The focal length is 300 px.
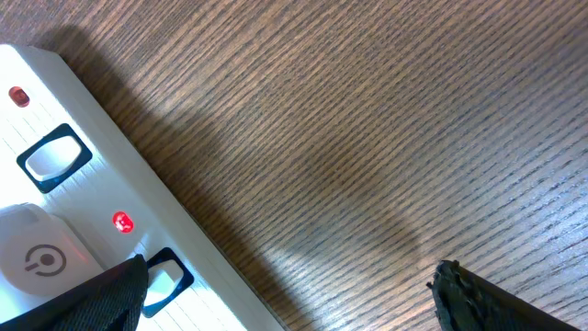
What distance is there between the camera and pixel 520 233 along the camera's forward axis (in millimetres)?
97

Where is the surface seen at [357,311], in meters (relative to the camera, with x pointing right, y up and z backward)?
(0.025, -0.055, -0.111)

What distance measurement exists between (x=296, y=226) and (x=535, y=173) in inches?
3.13

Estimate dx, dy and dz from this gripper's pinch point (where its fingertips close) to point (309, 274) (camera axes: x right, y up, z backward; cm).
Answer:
(0.7, -0.6, -1.8)

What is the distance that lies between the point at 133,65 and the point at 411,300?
0.439 feet

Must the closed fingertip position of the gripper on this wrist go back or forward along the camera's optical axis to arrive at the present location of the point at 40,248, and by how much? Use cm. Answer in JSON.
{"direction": "back", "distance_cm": 1.7}

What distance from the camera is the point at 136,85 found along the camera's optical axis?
0.112 metres

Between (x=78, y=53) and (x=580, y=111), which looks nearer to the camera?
(x=580, y=111)

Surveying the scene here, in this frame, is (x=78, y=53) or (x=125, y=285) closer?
(x=125, y=285)

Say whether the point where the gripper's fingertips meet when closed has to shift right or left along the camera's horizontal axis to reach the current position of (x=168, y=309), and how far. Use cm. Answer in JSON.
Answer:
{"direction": "left", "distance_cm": 4.1}

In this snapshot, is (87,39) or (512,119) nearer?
(512,119)

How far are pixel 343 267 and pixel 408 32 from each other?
83 mm

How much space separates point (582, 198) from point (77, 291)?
143mm

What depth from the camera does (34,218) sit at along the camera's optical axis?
0.082 m

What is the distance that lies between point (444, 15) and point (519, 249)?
0.079 m

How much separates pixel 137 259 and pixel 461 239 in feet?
0.345

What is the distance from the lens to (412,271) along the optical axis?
0.345 feet

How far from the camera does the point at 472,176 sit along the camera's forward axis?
0.096 m

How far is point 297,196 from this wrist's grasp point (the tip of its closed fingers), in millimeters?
27

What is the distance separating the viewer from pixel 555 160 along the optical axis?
0.091 m

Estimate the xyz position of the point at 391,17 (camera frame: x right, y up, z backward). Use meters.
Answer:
(0.032, 0.046, -0.093)

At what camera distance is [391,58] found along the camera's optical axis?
9.5cm

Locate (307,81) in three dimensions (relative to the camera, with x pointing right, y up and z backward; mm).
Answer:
(6, 28, -101)

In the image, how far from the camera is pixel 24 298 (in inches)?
2.77

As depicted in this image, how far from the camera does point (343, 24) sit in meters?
0.096
